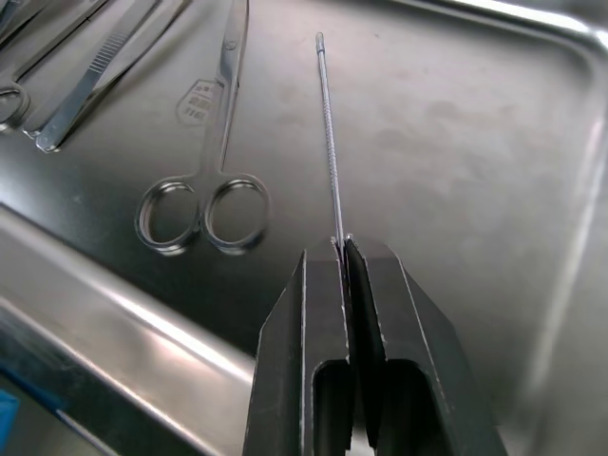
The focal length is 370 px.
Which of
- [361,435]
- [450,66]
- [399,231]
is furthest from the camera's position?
[450,66]

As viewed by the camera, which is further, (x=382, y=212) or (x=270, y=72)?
(x=270, y=72)

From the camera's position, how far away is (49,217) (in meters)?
0.13

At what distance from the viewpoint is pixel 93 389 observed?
99mm

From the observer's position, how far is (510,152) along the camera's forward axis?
0.12m

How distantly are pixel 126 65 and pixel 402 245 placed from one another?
0.13 m

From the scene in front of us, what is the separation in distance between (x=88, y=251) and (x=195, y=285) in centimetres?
3.9

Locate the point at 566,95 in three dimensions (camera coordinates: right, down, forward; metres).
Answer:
(0.095, -0.046, 0.133)

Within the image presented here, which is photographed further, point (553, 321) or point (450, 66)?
point (450, 66)

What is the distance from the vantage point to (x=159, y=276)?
0.370 feet

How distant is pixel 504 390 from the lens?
0.10 m

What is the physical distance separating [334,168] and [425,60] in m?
0.06

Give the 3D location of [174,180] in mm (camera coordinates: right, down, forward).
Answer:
(-43, -14, 123)

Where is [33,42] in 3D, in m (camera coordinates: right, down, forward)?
(-0.126, -0.084, 0.171)

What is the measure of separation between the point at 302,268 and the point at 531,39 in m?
0.14

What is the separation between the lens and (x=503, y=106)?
0.13 meters

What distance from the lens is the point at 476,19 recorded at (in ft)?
0.49

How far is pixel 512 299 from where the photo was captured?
0.10 metres

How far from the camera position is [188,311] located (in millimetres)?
107

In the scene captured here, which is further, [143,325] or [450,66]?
[450,66]

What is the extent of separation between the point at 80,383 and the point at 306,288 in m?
0.07

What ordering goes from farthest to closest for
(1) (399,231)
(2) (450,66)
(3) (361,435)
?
(2) (450,66) > (1) (399,231) > (3) (361,435)

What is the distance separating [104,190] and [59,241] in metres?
0.02
